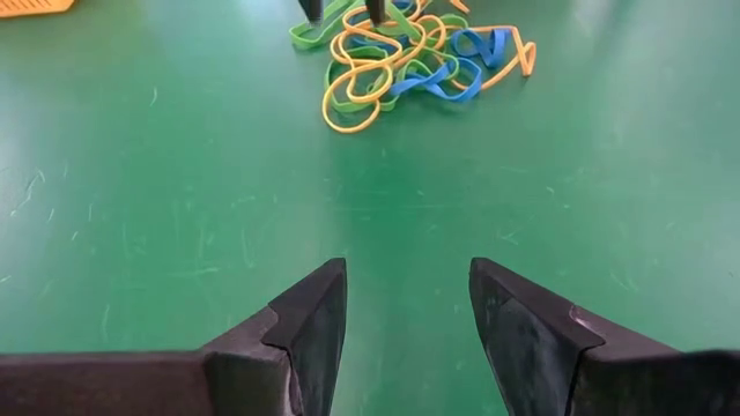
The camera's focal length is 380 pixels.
Is it more than 13 centimetres from the camera to the spot at pixel x=162, y=183?
Yep.
Guess how far the spot at pixel x=67, y=37 is from the lens. Answer in centimeters. No need to be exact.
31 centimetres.
What is the depth value of the spot at pixel x=383, y=215? Answer in centimeters. No need to be exact.
19 centimetres.
Relative to the camera, is the spot at pixel x=383, y=289 farther off than the spot at pixel x=611, y=31?
Nope.
Can you tell how far the spot at pixel x=370, y=355 is from the camera? Answer in centimeters. No need to be exact.
15 centimetres.
What's the range from the camera to the spot at pixel x=138, y=238? Answer in centimeters. No need to be exact.
19 centimetres.
